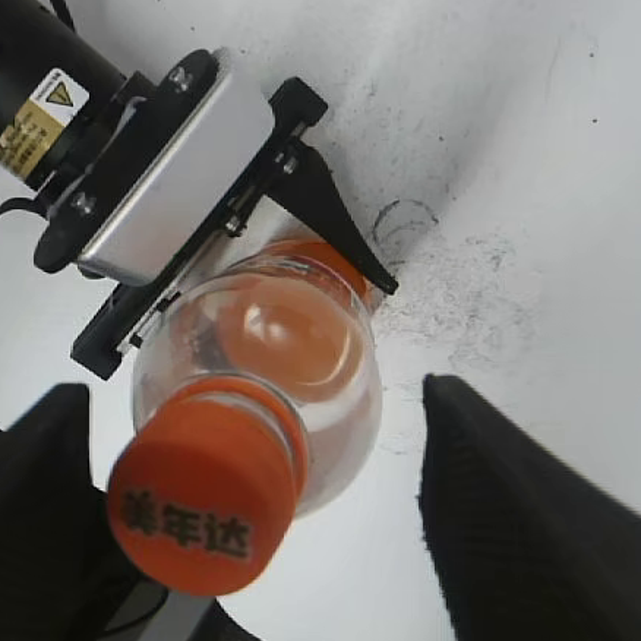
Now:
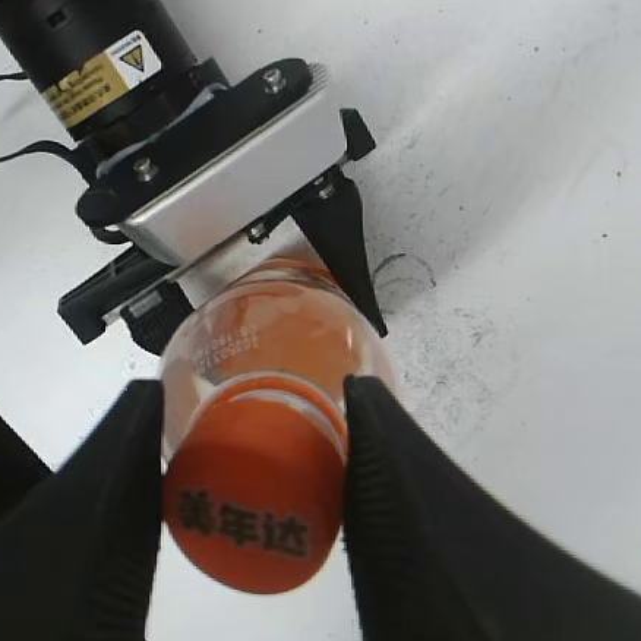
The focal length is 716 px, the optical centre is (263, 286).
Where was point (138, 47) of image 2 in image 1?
[60, 84]
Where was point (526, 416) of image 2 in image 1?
[568, 326]
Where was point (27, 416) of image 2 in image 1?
hidden
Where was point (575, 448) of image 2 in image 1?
[629, 344]
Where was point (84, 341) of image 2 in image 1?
[104, 377]
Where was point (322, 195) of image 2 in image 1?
[287, 170]
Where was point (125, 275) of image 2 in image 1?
[122, 304]
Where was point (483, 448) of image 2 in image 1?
[534, 370]
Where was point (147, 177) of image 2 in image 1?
[87, 210]
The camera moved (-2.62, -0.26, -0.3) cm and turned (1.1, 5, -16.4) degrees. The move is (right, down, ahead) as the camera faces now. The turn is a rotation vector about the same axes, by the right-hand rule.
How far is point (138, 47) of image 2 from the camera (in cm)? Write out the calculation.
Same point in image 1: (60, 84)
Lens distortion: small
Corrected for the turn = (60, 84) rotated by (-1.1, -5, 16.4) degrees = (58, 35)
Parallax in x = 58 - 138 = -80 px
Pixels from centre = 58 - 263 = -205 px
Depth = (focal length * move right - pixels from centre * move ahead) / parallax = (716 * (-2.62) - (-205) * (-0.3)) / (-80) = (-1875.92 - 61.5) / (-80) = -1937.42 / (-80) = 24.2 cm
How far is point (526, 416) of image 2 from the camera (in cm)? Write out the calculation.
Same point in image 1: (568, 326)
Lens distortion: small
Corrected for the turn = (568, 326) rotated by (-1.1, -5, 16.4) degrees = (473, 412)
Parallax in x = 473 - 526 = -53 px
Pixels from centre = 473 - 263 = 210 px
Depth = (focal length * move right - pixels from centre * move ahead) / parallax = (716 * (-2.62) - 210 * (-0.3)) / (-53) = (-1875.92 - (-63)) / (-53) = -1812.92 / (-53) = 34.2 cm
